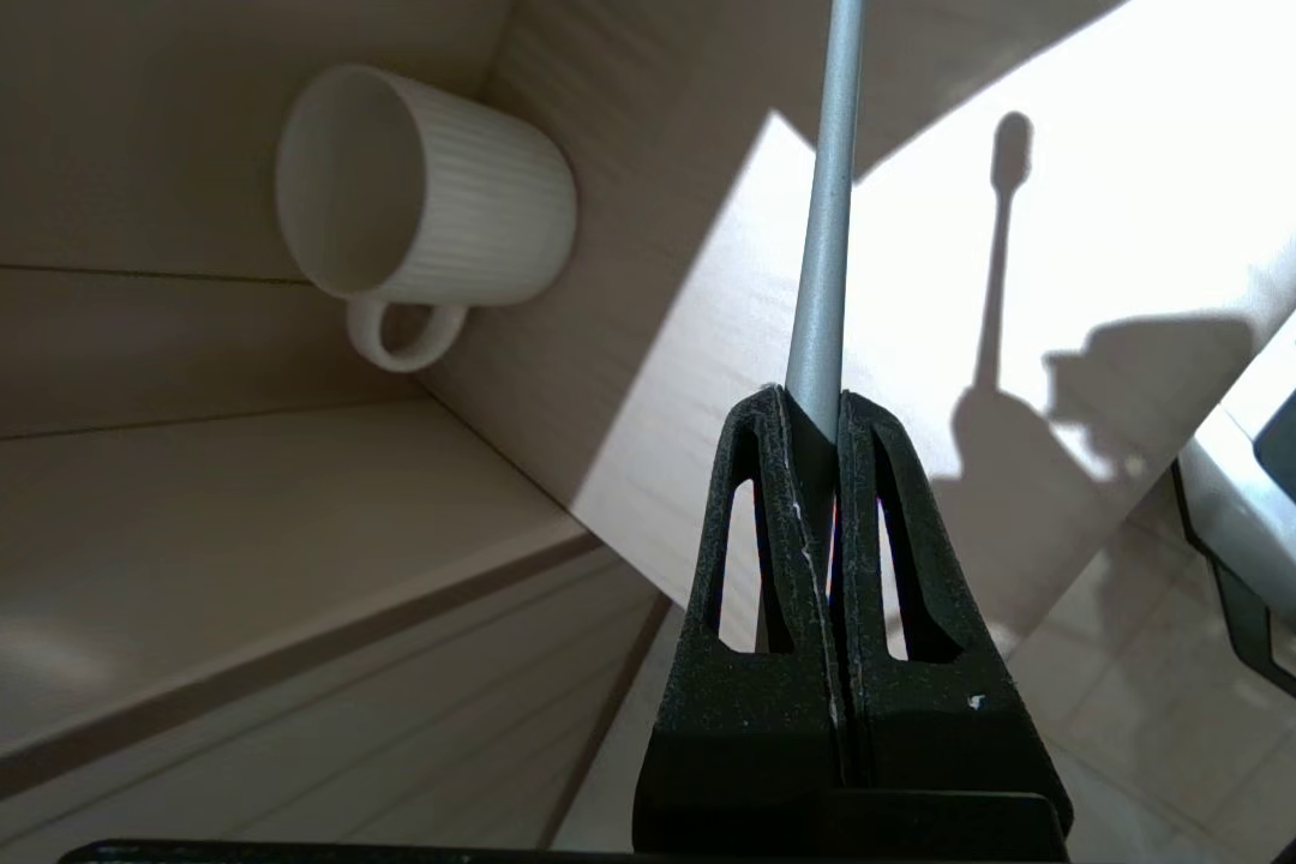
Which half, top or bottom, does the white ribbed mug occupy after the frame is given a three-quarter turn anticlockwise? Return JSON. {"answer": "top"}
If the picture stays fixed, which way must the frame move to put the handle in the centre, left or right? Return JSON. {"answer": "left"}
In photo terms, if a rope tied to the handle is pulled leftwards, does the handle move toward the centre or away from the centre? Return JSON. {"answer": "away from the centre"}
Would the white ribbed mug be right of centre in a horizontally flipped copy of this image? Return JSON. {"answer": "yes"}
